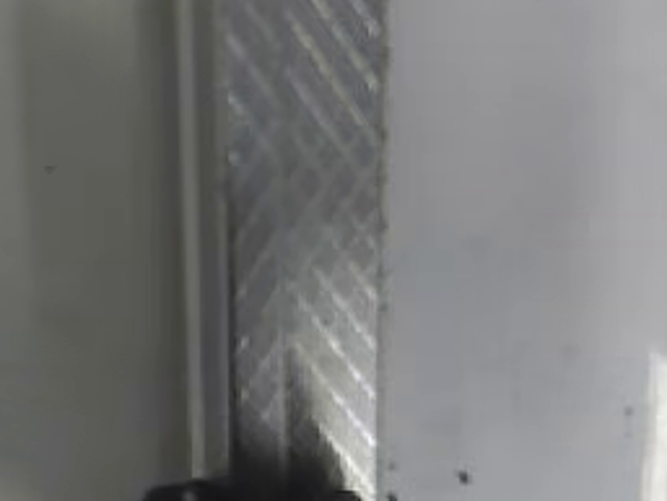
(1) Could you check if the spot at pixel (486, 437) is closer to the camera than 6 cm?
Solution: Nope.
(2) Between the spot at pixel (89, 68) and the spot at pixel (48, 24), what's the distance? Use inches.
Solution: 0.2 in.
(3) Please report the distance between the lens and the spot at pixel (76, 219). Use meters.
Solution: 0.110 m.
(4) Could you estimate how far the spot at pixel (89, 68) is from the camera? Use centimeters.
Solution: 10.7 cm.
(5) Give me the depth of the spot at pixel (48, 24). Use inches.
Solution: 4.1 in.
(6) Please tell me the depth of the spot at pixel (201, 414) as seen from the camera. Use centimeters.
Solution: 11.4 cm.
